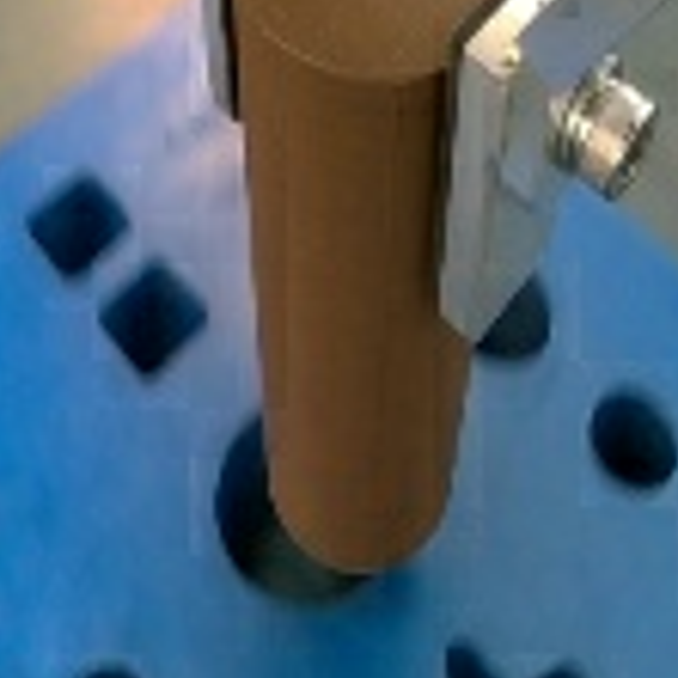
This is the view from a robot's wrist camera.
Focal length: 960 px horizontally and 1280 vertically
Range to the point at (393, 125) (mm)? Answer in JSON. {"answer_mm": 116}
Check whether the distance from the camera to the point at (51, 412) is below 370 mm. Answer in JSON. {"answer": true}
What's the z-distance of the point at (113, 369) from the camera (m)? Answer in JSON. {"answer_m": 0.239}
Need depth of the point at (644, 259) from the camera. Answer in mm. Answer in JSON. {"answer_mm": 261}
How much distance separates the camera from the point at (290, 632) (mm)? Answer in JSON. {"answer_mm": 211}
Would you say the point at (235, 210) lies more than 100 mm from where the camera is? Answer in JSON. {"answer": true}
